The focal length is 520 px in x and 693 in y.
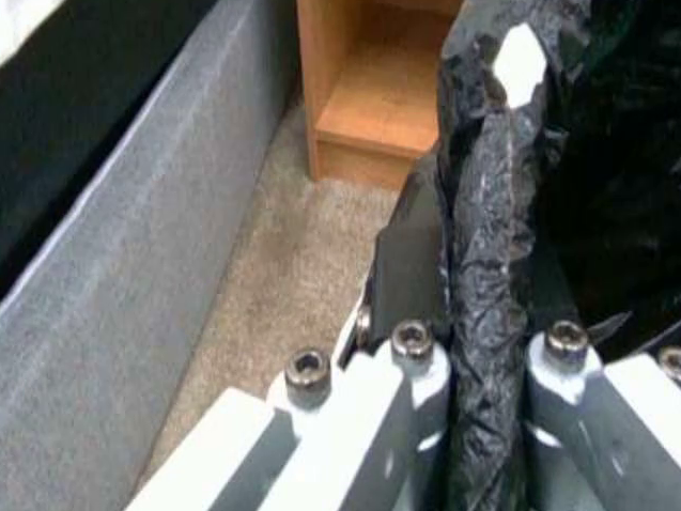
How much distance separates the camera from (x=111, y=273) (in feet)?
1.415

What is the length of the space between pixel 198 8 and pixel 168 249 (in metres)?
0.213

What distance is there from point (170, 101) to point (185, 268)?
12.5 cm

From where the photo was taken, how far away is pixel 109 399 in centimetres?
45.0

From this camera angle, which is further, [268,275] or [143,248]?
[268,275]

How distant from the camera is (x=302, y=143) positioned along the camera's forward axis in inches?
31.13

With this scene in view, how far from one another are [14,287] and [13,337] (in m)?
0.033

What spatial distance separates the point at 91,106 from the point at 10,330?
0.477 ft

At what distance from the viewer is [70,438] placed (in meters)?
0.412

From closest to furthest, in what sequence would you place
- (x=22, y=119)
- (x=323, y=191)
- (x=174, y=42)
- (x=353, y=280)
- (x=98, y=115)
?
1. (x=22, y=119)
2. (x=98, y=115)
3. (x=174, y=42)
4. (x=353, y=280)
5. (x=323, y=191)

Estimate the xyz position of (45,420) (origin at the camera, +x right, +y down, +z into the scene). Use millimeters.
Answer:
(-197, 83, 386)

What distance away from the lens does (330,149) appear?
72.0 centimetres

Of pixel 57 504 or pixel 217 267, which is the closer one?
pixel 57 504

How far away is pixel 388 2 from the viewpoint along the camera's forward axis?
894mm

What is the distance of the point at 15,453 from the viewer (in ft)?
1.203

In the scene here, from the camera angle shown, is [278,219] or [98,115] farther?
[278,219]

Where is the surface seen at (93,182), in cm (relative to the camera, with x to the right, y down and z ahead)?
(-20.0, -4.6, 45.5)

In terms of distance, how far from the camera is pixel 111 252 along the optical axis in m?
0.430

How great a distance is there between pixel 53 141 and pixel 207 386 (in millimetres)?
241

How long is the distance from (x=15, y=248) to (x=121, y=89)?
13.9 centimetres

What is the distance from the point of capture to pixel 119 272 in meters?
0.443

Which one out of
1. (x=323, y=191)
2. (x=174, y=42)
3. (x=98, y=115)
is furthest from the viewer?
(x=323, y=191)

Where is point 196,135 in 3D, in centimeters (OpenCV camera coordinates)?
(-14.1, -9.1, 54.0)
